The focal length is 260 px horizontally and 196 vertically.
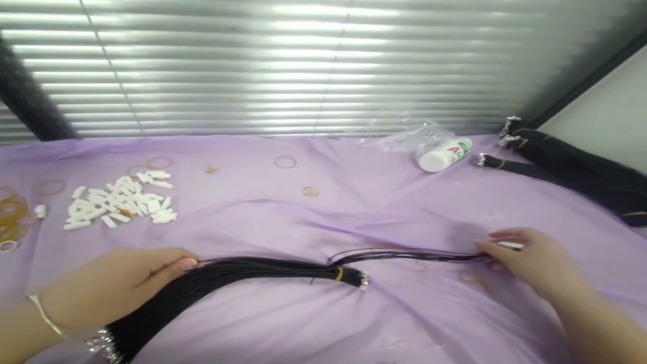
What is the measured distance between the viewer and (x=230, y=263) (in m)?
0.259

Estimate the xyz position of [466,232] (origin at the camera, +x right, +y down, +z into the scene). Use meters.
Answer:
(0.211, 0.107, 0.440)

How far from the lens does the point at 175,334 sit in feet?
0.706

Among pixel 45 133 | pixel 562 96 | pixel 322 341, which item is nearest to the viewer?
pixel 322 341

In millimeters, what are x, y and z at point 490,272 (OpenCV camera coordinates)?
(223, 169, 388)

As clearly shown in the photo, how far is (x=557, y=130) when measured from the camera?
73.7cm

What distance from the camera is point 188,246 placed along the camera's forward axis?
30.6 cm

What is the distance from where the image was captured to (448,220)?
0.461 metres

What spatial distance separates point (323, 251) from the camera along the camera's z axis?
0.348 meters

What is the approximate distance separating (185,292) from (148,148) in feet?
1.246

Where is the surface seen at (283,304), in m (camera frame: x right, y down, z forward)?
(-0.045, 0.192, 0.274)

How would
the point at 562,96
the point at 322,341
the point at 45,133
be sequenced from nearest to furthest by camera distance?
1. the point at 322,341
2. the point at 45,133
3. the point at 562,96

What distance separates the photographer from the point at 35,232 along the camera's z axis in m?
0.270

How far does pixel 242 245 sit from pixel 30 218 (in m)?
0.315

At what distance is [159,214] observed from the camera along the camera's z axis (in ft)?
1.109

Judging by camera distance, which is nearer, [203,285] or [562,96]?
[203,285]

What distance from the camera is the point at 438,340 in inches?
11.18

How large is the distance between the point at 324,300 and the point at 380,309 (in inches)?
2.61

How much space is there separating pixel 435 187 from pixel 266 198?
1.017 ft

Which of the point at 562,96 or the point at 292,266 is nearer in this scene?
the point at 292,266

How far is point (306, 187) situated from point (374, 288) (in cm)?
23.7

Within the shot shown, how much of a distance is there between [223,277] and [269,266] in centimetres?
5.7

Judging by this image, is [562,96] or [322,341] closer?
[322,341]
